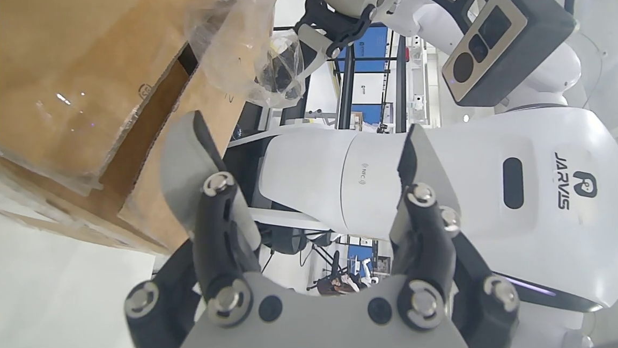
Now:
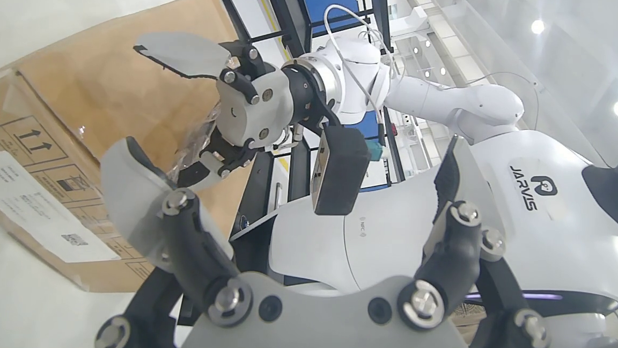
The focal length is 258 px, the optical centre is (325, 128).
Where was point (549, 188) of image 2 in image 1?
[589, 188]
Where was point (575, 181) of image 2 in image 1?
[615, 184]
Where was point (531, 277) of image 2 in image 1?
[533, 270]
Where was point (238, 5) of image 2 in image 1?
out of view
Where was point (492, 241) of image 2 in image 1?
on the gripper
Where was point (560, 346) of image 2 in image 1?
[532, 329]
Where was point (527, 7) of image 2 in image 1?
out of view
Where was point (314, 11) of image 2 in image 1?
out of view
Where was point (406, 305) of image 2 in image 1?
on the gripper
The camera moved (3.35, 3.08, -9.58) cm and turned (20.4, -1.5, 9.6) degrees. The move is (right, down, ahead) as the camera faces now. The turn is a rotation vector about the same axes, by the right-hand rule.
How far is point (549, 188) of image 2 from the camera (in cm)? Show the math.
In image 1: (589, 188)
Lens distortion: too large to triangulate
Depth ≈ 35.1 cm
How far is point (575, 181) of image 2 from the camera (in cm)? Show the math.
In image 1: (615, 184)
Lens distortion: too large to triangulate
Depth ≈ 35.9 cm
